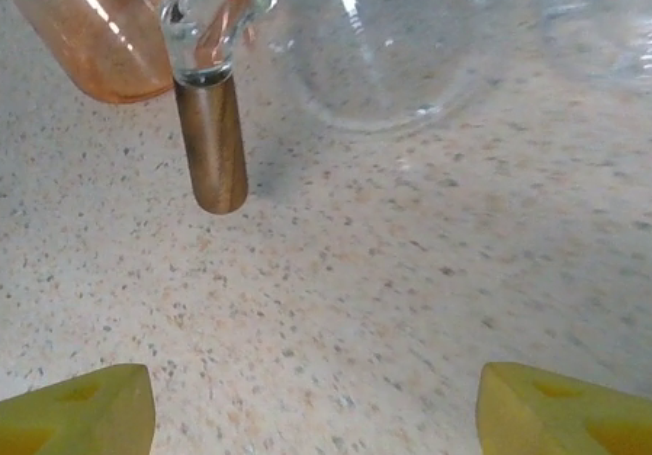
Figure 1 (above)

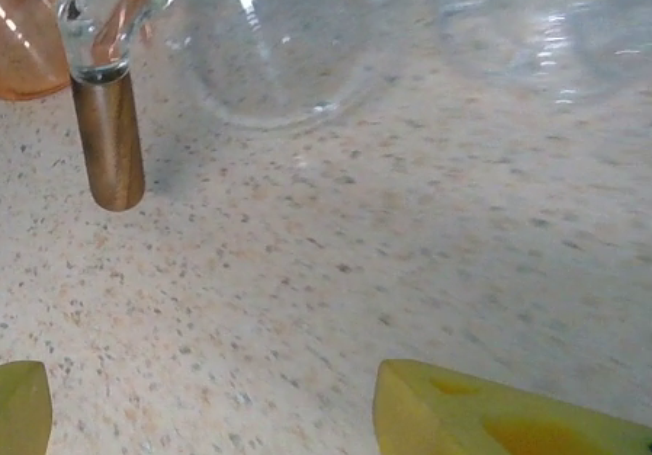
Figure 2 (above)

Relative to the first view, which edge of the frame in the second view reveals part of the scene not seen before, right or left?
Right.

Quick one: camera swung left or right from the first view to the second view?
Right.

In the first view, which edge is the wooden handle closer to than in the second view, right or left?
Right.

